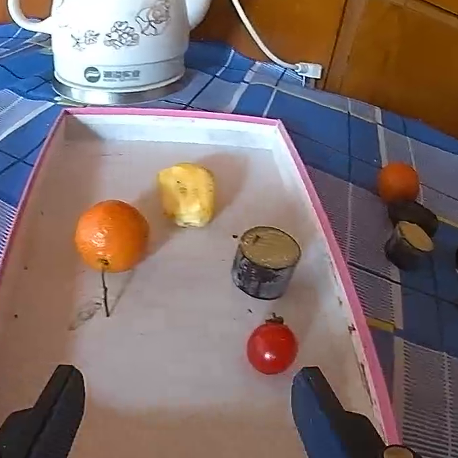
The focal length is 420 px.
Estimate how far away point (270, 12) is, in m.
0.472
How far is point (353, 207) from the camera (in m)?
0.325
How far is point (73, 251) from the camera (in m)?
0.253
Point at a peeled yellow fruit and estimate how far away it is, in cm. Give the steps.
Pixel: (187, 187)
Edge pixels: (160, 195), (214, 195)
Apparent size = 214 − 160 = 54 px
Real size ≈ 3.5 cm
Distance = focal length × real size / apparent size = 420 × 3.5 / 54 = 27.2 cm
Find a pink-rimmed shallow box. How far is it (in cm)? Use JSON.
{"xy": [187, 436], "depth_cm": 18.2}
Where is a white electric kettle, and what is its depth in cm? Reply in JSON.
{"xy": [123, 10], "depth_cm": 33.5}
